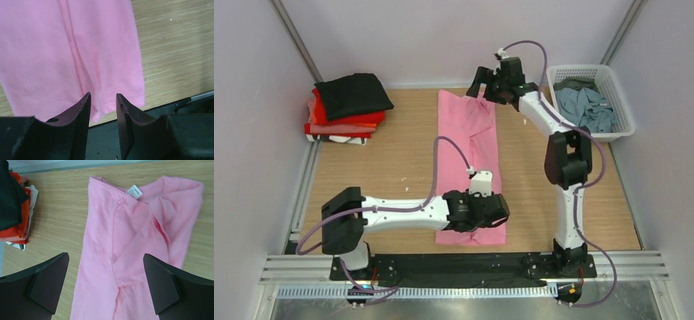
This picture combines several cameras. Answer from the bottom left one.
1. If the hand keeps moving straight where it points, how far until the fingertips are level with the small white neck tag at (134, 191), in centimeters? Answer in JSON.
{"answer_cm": 17.6}
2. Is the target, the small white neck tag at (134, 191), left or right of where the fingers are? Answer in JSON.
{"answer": "right"}
